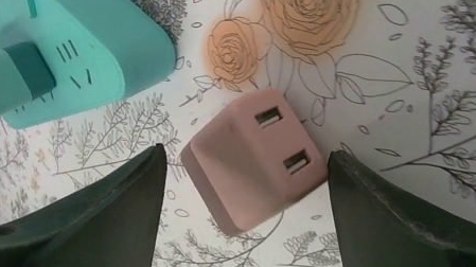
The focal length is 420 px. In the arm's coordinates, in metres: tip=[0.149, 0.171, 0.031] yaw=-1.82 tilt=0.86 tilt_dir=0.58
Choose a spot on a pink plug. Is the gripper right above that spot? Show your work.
Pink plug: at (252, 162)
Where the gripper would land: (246, 158)
Offset right in the picture ≈ 0.007 m
Offset up in the picture ≈ 0.002 m
Picture right, in the arm's axes = (cos(yaw), sin(yaw)) = (cos(-1.82), sin(-1.82)) = (-0.247, -0.969)
Picture up, in the arm's axes = (-sin(yaw), cos(yaw)) = (0.969, -0.247)
Move = offset right · picture right + offset up · picture up = 0.007 · (-0.247, -0.969) + 0.002 · (0.969, -0.247) = (0.000, -0.007) m
Target = tip + move = (0.149, 0.171) + (0.000, -0.007) = (0.149, 0.164) m
Distance to move = √(0.000² + (-0.007)²) = 0.007 m
Lined up (within 0.02 m)? 0.007 < 0.02, so yes
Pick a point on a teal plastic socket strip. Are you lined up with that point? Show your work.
Teal plastic socket strip: at (69, 48)
Where the gripper would land: (246, 158)
Offset right in the picture ≈ -0.091 m
Offset up in the picture ≈ 0.030 m
Picture right, in the arm's axes = (cos(yaw), sin(yaw)) = (cos(-1.82), sin(-1.82)) = (-0.247, -0.969)
Picture up, in the arm's axes = (-sin(yaw), cos(yaw)) = (0.969, -0.247)
Move = offset right · picture right + offset up · picture up = -0.091 · (-0.247, -0.969) + 0.030 · (0.969, -0.247) = (0.052, 0.081) m
Target = tip + move = (0.149, 0.171) + (0.052, 0.081) = (0.201, 0.252) m
Distance to move = √(0.052² + 0.081²) = 0.096 m
Lined up (within 0.02 m)? 0.096 ≥ 0.02, so no
